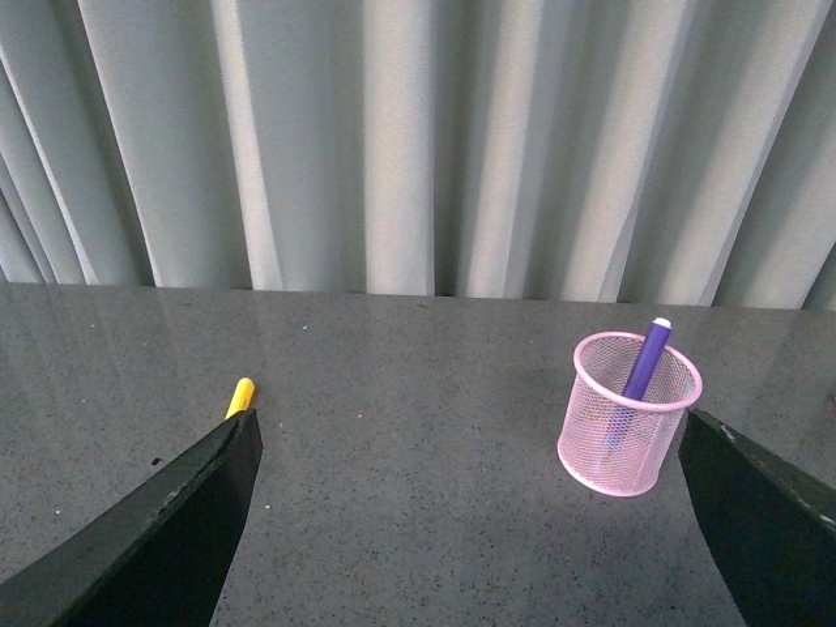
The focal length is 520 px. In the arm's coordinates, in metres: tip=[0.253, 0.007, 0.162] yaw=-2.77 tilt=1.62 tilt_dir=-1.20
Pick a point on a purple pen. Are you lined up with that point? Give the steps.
Purple pen: at (657, 336)
Spot straight below the gripper: below the picture
Offset right in the picture ≈ 0.177 m
Offset up in the picture ≈ 0.267 m
Picture right, in the arm's axes = (cos(yaw), sin(yaw)) = (cos(-2.77), sin(-2.77)) = (-0.932, -0.363)
Picture up, in the arm's axes = (-sin(yaw), cos(yaw)) = (0.363, -0.932)
Move = offset right × picture right + offset up × picture up = 0.177 × (-0.932, -0.363) + 0.267 × (0.363, -0.932) = (-0.068, -0.313) m
Target = tip + move = (0.253, 0.007) + (-0.068, -0.313) = (0.185, -0.306) m
Length of the move = √((-0.068)² + (-0.313)²) = 0.320 m
Lined up (within 0.02 m)? 0.320 ≥ 0.02, so no
